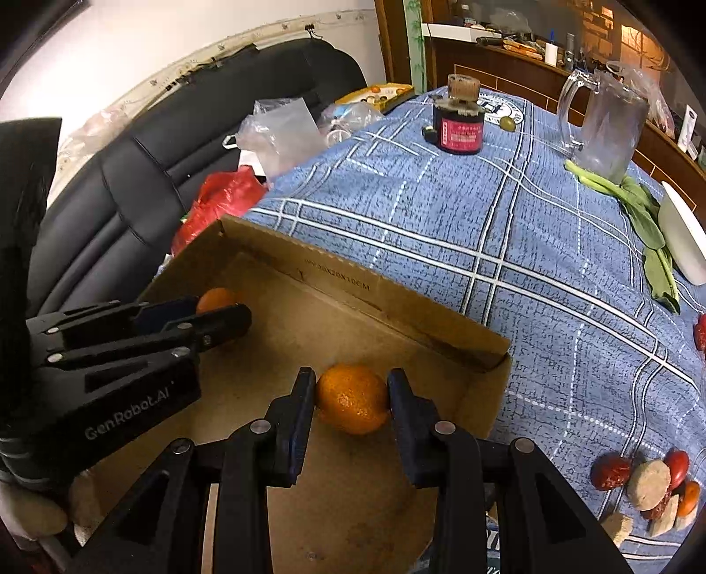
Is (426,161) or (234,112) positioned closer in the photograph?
(426,161)

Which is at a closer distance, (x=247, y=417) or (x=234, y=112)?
(x=247, y=417)

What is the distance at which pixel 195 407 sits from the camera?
141mm

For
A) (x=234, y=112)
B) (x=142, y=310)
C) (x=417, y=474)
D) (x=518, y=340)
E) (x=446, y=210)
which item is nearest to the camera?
(x=417, y=474)

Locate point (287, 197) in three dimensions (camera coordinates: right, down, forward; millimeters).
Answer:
(-52, -91, 213)

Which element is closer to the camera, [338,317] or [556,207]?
[338,317]

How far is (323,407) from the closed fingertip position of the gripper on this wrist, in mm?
25

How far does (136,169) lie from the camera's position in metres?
0.571

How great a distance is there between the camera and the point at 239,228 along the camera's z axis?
6.65 inches

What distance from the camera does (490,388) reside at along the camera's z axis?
11.3cm

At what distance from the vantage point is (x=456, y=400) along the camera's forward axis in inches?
5.23

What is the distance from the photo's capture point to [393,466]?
0.119 meters

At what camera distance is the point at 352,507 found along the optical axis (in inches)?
4.30

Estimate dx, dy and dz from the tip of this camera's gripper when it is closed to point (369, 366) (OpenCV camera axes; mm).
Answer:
(10, -3, 17)

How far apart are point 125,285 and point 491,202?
992 mm

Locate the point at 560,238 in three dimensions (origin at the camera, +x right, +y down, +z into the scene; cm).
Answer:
(17.9, -5.6, 17.3)

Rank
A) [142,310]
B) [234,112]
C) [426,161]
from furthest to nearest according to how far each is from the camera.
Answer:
[234,112] → [426,161] → [142,310]

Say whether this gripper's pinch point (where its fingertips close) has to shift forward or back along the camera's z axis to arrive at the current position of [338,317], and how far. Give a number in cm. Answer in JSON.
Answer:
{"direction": "forward", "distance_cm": 3.4}

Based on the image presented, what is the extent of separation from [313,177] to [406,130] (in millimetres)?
143

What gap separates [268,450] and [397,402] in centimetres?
4.9

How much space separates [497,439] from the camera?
117 millimetres

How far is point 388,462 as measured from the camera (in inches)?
4.74

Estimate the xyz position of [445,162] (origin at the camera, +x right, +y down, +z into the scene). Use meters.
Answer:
(0.089, -0.131, 0.214)

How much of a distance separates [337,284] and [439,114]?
22.3cm

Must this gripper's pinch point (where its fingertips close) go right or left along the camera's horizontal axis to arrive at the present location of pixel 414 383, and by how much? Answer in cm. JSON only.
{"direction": "right", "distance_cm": 3.4}

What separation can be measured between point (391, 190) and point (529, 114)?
364mm

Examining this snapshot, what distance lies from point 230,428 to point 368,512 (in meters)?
0.089
